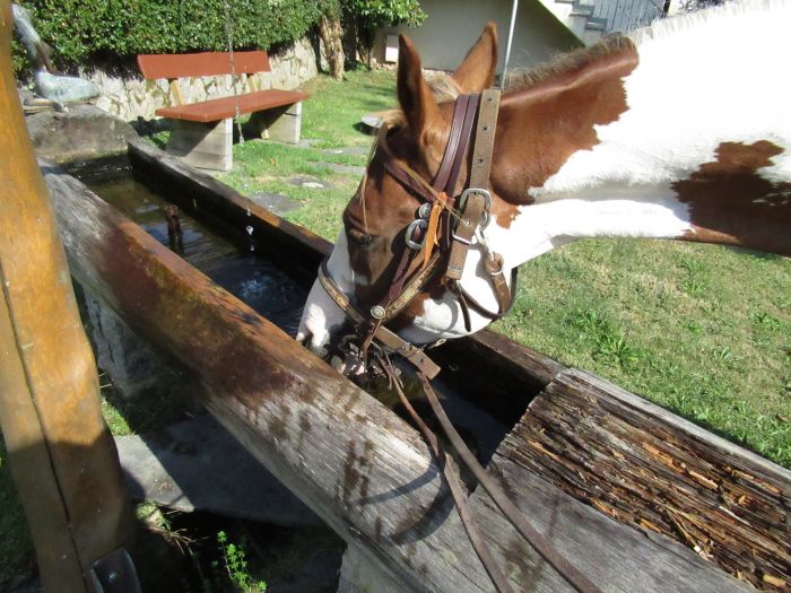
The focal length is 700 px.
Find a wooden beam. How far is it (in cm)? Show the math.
Location: (335, 424)
Edges: (46, 175), (736, 587)
Size in pixels = √((736 − 46)² + (587 − 175)²) = 804 px
True size ≈ 180.0 cm
Distance from the camera = focal length × true size / size in pixels = 700 × 180.0 / 804 = 156.7 cm
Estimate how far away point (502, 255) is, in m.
1.618
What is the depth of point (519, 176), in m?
1.541
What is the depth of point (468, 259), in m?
1.623
